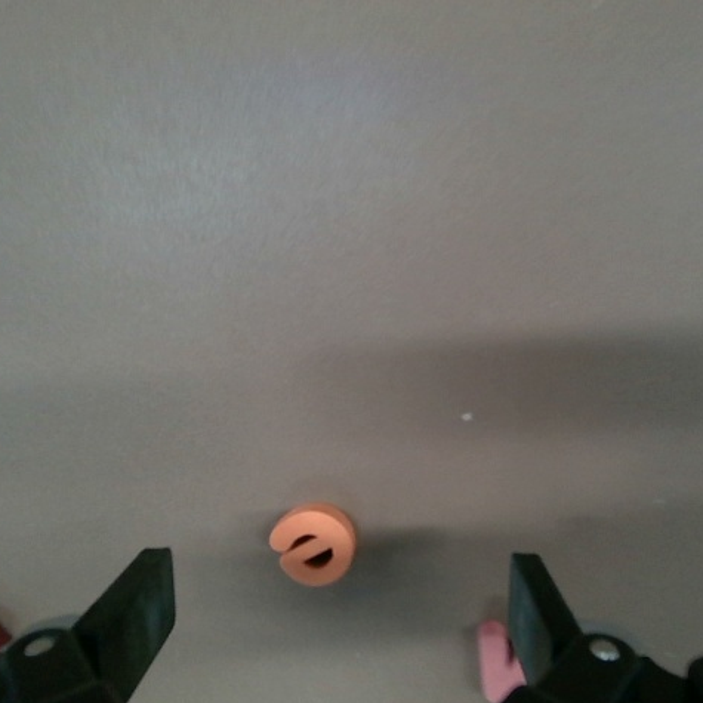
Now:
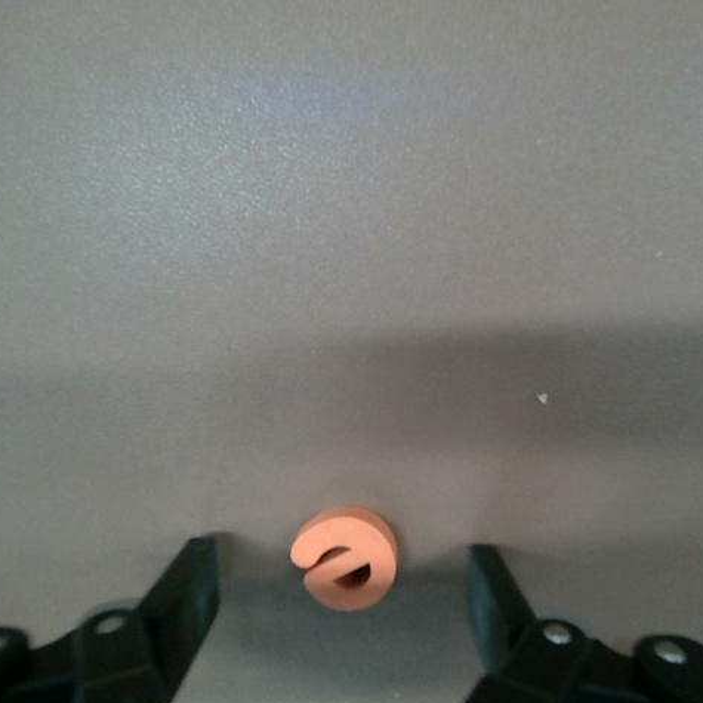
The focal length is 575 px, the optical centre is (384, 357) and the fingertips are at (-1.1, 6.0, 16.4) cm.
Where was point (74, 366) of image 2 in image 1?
[70, 370]
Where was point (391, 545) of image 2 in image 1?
[349, 534]
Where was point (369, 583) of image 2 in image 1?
[331, 563]
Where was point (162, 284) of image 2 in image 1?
[157, 290]
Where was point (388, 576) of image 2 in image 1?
[347, 557]
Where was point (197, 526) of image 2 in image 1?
[184, 515]
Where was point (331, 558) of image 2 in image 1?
[301, 544]
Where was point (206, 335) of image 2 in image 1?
[199, 341]
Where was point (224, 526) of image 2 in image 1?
[210, 514]
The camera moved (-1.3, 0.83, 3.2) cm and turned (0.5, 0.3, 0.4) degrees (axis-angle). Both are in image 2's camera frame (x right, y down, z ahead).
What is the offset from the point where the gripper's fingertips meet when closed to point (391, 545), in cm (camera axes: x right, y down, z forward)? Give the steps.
In image 1: (349, 534)
Lens distortion: small
Corrected for the turn = (349, 534) rotated by (-0.5, -0.3, -0.4) degrees = (347, 540)
Shift in x = 347 - 391 = -44 px
Pixels from centre = 347 - 384 = -37 px
Depth = (focal length · move right - pixels from centre · move ahead) / shift = (575 · (-1.3) - (-37) · 3.2) / (-44) = (-747.5 - (-118.4)) / (-44) = -629.1 / (-44) = 14.3 cm
Right of the camera = (x - centre x) · depth / focal length = (391 - 384) · 14.3 / 575 = 0.2 cm
Down from the camera = (y - centre y) · depth / focal length = (545 - 357) · 14.3 / 575 = 4.7 cm
From the fingertips = (right, down, depth) - fingertips = (0.2, 4.7, 14.3) - (-1.1, 6.0, 16.4) = (1.3, -1.3, -2.1) cm
Between the fingers? maybe
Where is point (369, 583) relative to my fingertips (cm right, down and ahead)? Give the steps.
In image 1: (331, 563)
Lens distortion: small
Corrected for the turn = (331, 563) rotated by (-0.5, -0.3, -0.4) degrees = (329, 569)
Shift in x = 329 - 369 = -40 px
Pixels from centre = 329 - 384 = -55 px
Depth = (focal length · move right - pixels from centre · move ahead) / shift = (575 · (-1.3) - (-55) · 3.2) / (-40) = (-747.5 - (-176)) / (-40) = -571.5 / (-40) = 14.3 cm
Right of the camera = (x - centre x) · depth / focal length = (369 - 384) · 14.3 / 575 = -0.4 cm
Down from the camera = (y - centre y) · depth / focal length = (583 - 357) · 14.3 / 575 = 5.6 cm
From the fingertips = (right, down, depth) - fingertips = (-0.4, 5.6, 14.3) - (-1.1, 6.0, 16.4) = (0.7, -0.4, -2.1) cm
Between the fingers? yes
